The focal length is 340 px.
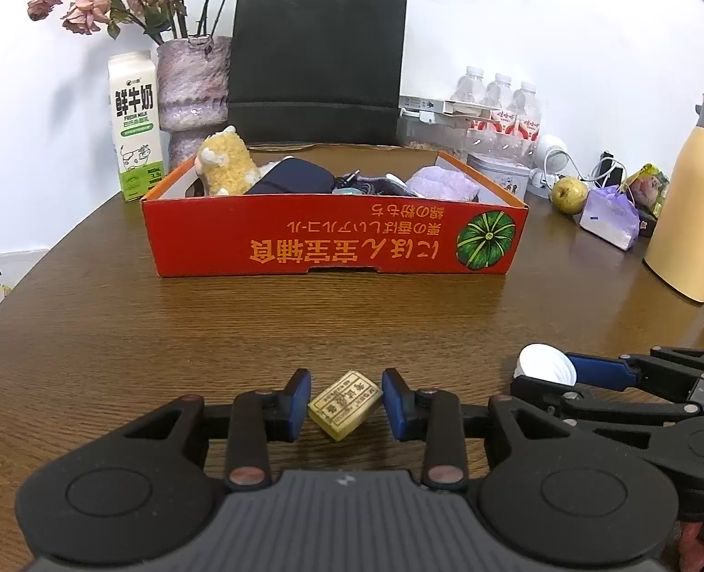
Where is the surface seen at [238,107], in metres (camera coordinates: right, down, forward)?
(-0.165, -0.262, 0.429)

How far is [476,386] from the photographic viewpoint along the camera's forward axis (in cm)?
19.0

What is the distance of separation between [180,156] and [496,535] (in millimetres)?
565

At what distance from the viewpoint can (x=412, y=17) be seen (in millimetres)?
457

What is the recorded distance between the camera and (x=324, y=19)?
37.2 cm

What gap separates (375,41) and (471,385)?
458mm

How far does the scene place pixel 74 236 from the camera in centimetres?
32.5

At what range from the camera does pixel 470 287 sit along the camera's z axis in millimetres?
283

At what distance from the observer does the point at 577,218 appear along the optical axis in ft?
1.672

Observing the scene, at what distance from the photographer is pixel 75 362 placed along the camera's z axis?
17.1cm

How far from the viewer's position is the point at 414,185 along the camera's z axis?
0.379 metres

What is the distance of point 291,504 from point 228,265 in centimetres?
23.5

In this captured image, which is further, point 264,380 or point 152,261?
point 152,261

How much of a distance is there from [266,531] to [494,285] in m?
0.287

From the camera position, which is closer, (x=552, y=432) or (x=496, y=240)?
(x=552, y=432)

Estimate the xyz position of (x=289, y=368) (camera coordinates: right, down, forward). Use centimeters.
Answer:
(-3.7, 4.8, 19.4)

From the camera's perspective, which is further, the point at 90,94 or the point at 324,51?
the point at 90,94
